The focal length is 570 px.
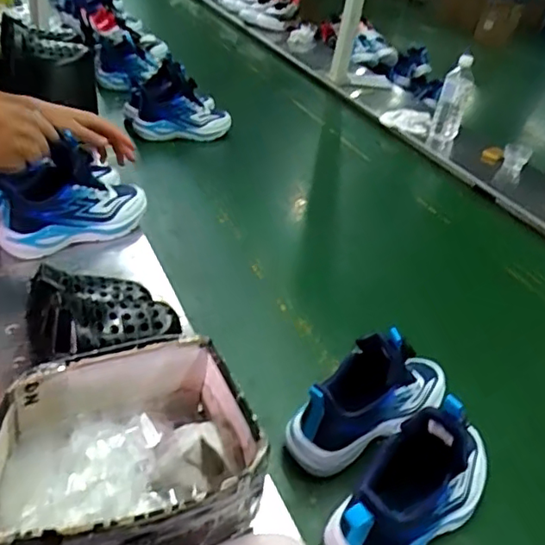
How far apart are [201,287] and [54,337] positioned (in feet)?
1.012

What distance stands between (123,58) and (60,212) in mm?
851

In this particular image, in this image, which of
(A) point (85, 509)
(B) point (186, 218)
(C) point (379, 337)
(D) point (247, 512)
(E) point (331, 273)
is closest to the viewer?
(A) point (85, 509)

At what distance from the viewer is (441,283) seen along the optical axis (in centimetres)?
137.6

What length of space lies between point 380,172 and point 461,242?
277 mm

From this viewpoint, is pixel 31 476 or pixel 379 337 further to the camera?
pixel 379 337

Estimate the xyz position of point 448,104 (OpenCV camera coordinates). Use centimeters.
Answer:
(42.3, -40.3, 137.7)

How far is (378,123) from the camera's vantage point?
1.540m

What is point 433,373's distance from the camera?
727 millimetres

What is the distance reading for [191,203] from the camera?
106.9 cm

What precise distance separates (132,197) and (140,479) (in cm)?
52.9

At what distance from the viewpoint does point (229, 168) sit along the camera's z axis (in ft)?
4.507

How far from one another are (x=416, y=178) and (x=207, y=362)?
1110 millimetres

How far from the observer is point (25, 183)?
0.789 m

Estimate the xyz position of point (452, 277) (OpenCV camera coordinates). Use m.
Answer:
(0.443, 0.012, 1.414)

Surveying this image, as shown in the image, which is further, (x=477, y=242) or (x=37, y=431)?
(x=477, y=242)

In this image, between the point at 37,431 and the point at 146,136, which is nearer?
the point at 37,431

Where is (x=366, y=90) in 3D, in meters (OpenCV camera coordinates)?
(0.290, -0.559, 1.760)

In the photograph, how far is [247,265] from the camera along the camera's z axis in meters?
0.920

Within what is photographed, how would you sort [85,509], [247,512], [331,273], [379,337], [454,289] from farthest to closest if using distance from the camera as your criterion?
[454,289], [331,273], [379,337], [247,512], [85,509]

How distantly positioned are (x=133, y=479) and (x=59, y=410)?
0.096 metres

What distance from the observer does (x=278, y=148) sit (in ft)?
4.494

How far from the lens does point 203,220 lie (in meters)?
1.039
